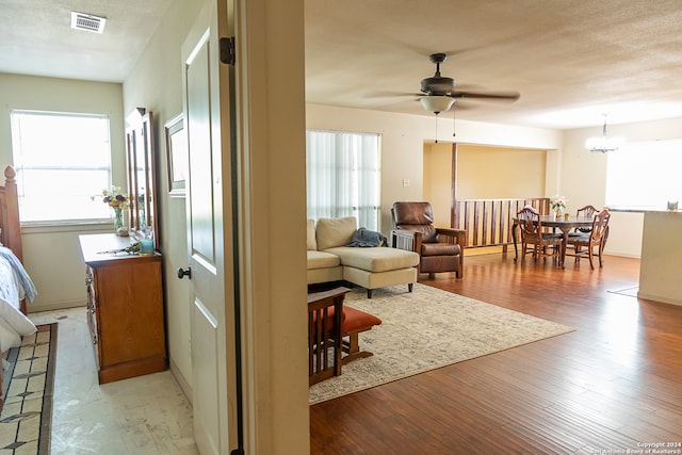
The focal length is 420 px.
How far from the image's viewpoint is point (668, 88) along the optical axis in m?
4.91

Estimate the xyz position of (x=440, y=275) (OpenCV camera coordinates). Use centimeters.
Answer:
(150, 72, 632)

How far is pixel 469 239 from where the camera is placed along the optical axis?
815 centimetres

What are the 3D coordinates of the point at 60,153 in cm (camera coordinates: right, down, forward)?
(-312, -82, 466)

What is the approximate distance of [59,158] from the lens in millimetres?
4660

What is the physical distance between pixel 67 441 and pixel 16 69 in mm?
3791

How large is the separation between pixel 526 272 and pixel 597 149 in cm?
246

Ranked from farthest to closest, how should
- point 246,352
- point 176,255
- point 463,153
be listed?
point 463,153 → point 176,255 → point 246,352

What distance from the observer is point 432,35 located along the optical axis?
3.14 meters

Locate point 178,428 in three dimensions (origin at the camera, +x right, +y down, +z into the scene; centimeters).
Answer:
(-88, 109, 227)

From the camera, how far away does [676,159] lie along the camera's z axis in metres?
7.19

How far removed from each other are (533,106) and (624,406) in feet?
15.2

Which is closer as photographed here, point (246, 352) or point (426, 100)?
point (246, 352)

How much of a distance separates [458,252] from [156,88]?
175 inches

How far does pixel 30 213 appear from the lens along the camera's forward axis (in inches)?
178

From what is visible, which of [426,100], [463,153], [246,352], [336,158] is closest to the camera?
[246,352]

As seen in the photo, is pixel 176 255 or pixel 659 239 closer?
pixel 176 255

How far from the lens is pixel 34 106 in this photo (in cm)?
441

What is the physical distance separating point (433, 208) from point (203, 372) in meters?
6.83

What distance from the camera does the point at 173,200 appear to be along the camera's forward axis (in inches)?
104

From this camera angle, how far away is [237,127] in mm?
1438

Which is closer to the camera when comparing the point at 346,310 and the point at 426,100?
the point at 346,310

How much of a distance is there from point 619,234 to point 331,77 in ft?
21.9
